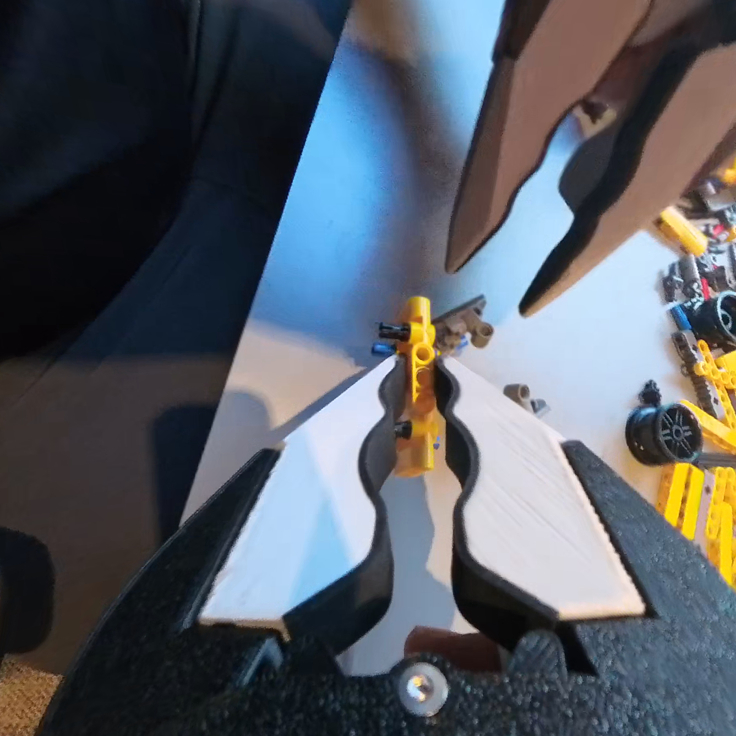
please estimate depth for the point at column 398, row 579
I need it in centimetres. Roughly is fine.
16 cm
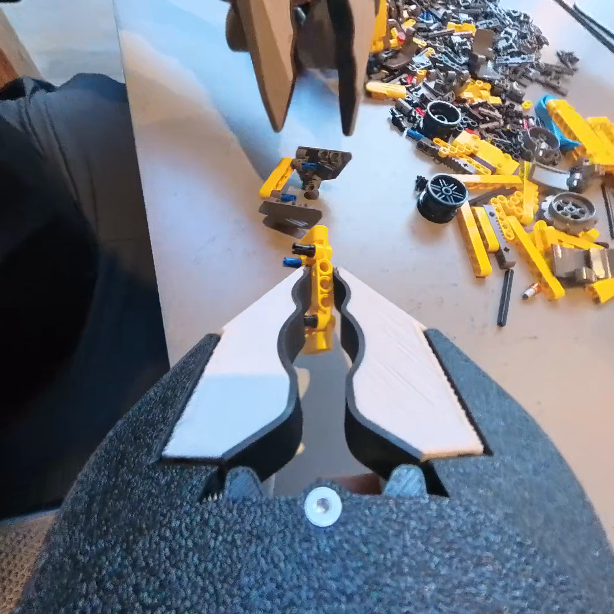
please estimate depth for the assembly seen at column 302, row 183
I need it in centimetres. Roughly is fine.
23 cm
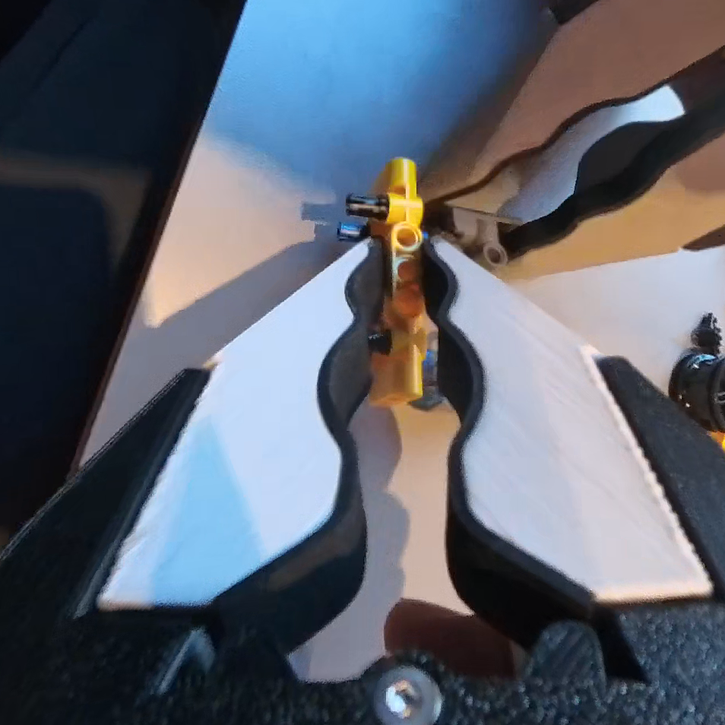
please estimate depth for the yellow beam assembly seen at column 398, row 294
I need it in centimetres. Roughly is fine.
14 cm
